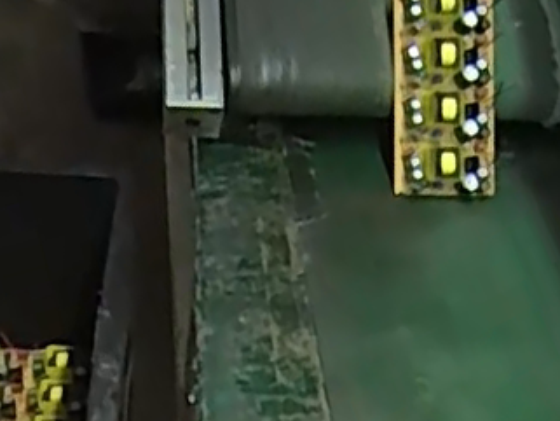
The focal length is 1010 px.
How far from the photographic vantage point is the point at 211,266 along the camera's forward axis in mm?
678

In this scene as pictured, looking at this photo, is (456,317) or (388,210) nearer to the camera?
(456,317)

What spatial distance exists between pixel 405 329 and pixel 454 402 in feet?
0.22

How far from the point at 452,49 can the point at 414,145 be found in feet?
0.28

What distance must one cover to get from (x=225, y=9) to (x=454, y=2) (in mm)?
182

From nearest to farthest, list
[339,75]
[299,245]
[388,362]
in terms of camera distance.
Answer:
[388,362], [299,245], [339,75]

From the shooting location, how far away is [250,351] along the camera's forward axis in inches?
24.15

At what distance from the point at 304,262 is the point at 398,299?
68 mm

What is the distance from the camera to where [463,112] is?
0.79m

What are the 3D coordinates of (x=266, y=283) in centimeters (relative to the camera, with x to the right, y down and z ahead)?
(-0.9, 4.9, 67.3)

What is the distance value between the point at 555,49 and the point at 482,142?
12.3 cm

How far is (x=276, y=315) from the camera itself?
0.65 m

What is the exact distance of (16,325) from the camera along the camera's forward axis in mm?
902

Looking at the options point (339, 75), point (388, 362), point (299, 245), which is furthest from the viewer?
point (339, 75)

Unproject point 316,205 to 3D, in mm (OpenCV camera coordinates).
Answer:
(27, -4, 760)

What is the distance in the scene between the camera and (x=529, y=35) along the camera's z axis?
846 mm

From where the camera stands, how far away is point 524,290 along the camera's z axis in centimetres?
71.4

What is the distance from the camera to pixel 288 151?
2.650 ft

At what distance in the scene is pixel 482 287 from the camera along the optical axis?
0.71 metres

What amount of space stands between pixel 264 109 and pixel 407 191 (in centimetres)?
12.6

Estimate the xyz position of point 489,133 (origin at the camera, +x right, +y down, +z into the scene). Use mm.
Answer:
(161, -59, 801)

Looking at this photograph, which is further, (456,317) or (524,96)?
(524,96)

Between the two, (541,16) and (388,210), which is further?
(541,16)
